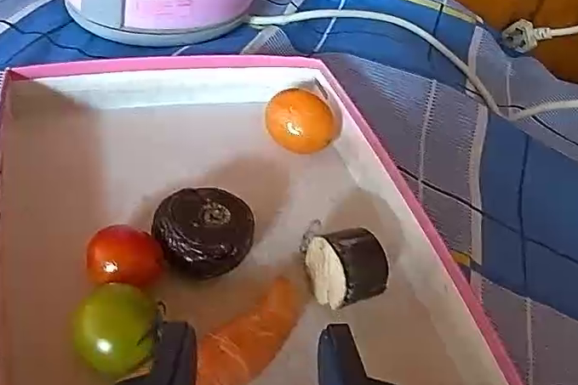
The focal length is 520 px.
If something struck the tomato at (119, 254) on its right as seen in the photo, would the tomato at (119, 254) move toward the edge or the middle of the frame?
the edge
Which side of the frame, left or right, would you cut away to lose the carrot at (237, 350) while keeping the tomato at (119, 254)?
right
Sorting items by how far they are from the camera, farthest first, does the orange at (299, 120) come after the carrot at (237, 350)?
no
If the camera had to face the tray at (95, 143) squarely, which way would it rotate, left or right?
left
